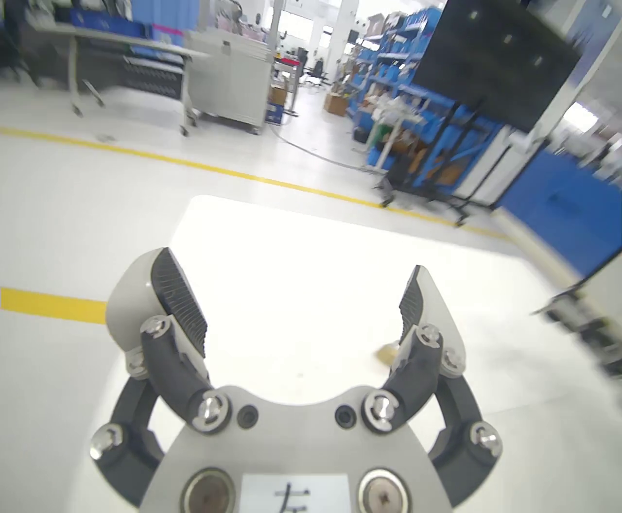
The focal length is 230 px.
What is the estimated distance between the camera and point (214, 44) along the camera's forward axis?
7.973 feet

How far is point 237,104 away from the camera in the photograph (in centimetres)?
289.4

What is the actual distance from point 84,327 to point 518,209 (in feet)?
13.841

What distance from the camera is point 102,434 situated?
0.063 meters

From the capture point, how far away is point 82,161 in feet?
5.352

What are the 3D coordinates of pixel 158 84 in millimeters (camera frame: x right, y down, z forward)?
(-1479, -1757, 2256)

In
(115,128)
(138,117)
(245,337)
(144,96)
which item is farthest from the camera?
(144,96)

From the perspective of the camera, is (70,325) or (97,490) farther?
(70,325)

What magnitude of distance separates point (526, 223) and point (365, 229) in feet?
11.237

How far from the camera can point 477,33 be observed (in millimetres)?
1571

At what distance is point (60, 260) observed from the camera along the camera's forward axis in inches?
42.25

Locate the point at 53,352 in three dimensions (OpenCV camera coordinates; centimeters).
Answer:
(-86.3, 33.3, 73.8)

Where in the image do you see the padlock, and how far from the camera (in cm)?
(386, 352), 31.8 cm

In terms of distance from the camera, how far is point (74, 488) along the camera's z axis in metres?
0.164

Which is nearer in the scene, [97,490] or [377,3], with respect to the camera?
[97,490]

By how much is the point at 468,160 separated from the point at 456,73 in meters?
1.325

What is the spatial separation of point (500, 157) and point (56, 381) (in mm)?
3885

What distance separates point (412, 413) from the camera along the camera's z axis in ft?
0.203
